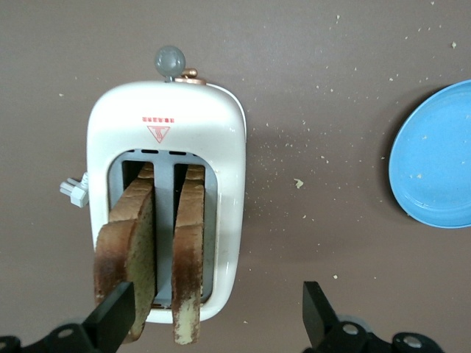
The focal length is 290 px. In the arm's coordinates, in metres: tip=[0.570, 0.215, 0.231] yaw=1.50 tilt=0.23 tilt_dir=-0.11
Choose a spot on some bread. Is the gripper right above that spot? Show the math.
Bread: at (187, 266)
Where the gripper would land: (226, 223)
Error right in the image ≈ -0.021 m
Error up in the image ≈ 0.007 m, ignoring height (the point only appears below the landing spot because of the viewpoint)
Image right, in the arm's axes = (cos(yaw), sin(yaw)) = (cos(1.50), sin(1.50)) = (0.071, 0.997)
Image up, in the arm's axes = (-sin(yaw), cos(yaw)) = (-0.997, 0.071)
Move = error right · image right + error up · image up = -0.021 · (0.071, 0.997) + 0.007 · (-0.997, 0.071) = (-0.008, -0.020) m
New position = tip + move = (0.570, 0.215) + (-0.008, -0.020) = (0.562, 0.195) m
Distance to move = √((-0.008)² + (-0.020)²) = 0.022 m
Lined up (within 0.02 m)? 0.022 ≥ 0.02, so no
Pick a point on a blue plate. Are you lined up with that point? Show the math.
Blue plate: at (430, 154)
Where the gripper would land: (226, 223)
Error right in the image ≈ 0.269 m
Error up in the image ≈ 0.018 m
Image right, in the arm's axes = (cos(yaw), sin(yaw)) = (cos(1.50), sin(1.50)) = (0.071, 0.997)
Image up, in the arm's axes = (-sin(yaw), cos(yaw)) = (-0.997, 0.071)
Move = error right · image right + error up · image up = 0.269 · (0.071, 0.997) + 0.018 · (-0.997, 0.071) = (0.001, 0.269) m
New position = tip + move = (0.570, 0.215) + (0.001, 0.269) = (0.571, 0.484) m
Distance to move = √(0.001² + 0.269²) = 0.269 m
Lined up (within 0.02 m)? 0.269 ≥ 0.02, so no
